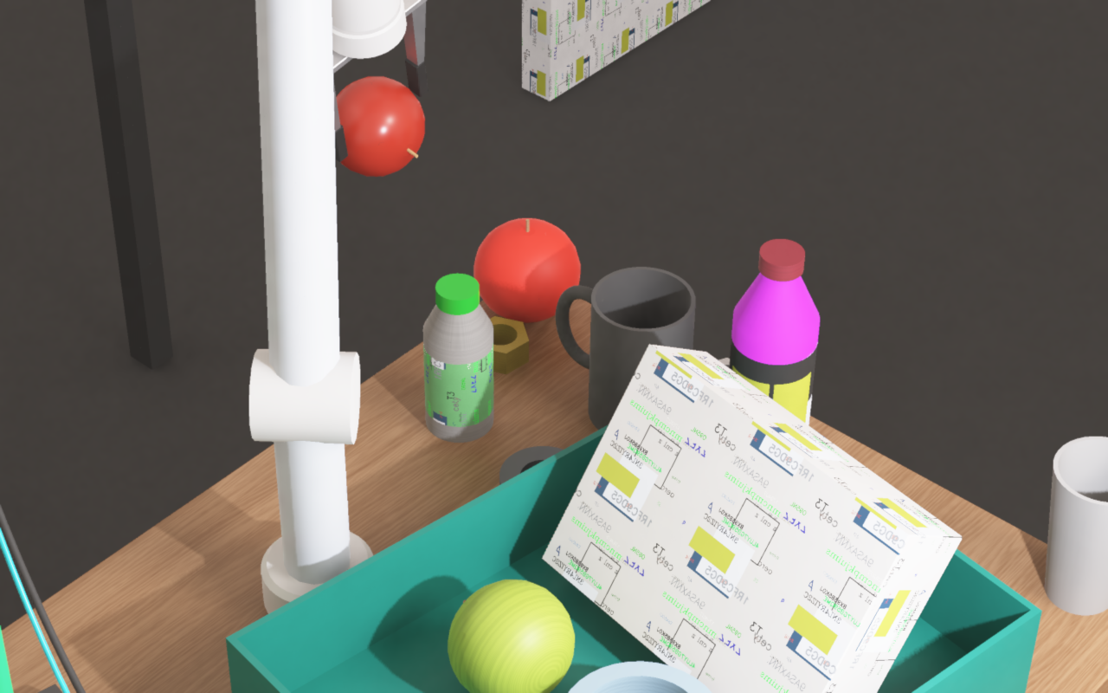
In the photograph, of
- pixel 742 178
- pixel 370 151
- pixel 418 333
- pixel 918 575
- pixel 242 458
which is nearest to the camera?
pixel 918 575

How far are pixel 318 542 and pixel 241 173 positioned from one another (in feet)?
6.178

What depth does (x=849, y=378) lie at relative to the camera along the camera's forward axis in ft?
9.821

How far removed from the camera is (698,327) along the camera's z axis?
10.070 ft

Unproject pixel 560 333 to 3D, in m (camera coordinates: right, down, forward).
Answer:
(0.005, -0.009, 1.709)

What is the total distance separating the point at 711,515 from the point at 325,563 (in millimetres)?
251

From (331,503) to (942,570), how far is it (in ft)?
1.247

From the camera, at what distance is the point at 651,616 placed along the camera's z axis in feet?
4.857

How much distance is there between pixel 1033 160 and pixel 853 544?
2081mm

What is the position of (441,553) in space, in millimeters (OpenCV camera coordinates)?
(-72, 134, 1525)

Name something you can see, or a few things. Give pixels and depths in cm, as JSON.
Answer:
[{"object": "nut", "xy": [509, 345], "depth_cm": 173.4}, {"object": "mug", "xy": [619, 342], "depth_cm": 162.9}]

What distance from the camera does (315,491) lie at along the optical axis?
1.471 metres

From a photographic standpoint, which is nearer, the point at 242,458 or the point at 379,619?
the point at 379,619

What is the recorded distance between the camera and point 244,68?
3533mm

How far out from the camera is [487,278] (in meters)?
1.750

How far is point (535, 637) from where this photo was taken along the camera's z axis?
1.438 meters

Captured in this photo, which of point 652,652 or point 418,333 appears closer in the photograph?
point 652,652

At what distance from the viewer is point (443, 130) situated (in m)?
3.412
